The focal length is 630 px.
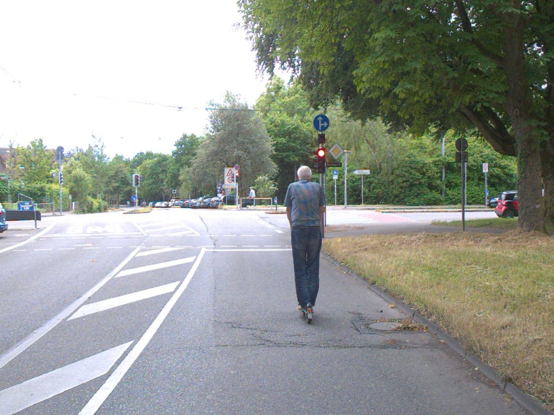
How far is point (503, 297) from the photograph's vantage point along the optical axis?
303 inches

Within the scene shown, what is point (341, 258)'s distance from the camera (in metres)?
14.8

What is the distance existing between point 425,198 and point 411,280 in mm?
44942

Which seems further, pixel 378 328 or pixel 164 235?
pixel 164 235

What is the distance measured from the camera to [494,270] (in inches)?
386

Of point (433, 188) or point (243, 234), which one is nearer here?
point (243, 234)

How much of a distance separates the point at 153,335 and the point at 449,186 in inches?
1978

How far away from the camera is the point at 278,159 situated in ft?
245

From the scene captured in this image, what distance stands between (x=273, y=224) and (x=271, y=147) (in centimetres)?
3397

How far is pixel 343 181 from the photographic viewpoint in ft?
183

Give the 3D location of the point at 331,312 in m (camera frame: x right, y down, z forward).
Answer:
(0.73, 1.35, 8.54)

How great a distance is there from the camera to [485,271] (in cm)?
987

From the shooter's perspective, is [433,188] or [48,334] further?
[433,188]

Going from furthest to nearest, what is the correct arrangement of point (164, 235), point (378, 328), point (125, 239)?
point (164, 235)
point (125, 239)
point (378, 328)

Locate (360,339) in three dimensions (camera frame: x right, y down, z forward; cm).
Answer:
(93, 139, 703)

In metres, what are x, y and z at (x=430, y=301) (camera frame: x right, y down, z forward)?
(1.93, 1.13, 7.97)

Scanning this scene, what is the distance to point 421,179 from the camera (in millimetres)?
53231

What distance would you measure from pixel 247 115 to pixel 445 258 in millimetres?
53078

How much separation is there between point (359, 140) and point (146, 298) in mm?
51892

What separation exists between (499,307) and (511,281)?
5.31 ft

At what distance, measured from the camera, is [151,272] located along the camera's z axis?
13.3 meters

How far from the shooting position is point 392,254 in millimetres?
13055

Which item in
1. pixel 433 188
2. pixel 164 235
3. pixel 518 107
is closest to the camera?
pixel 518 107
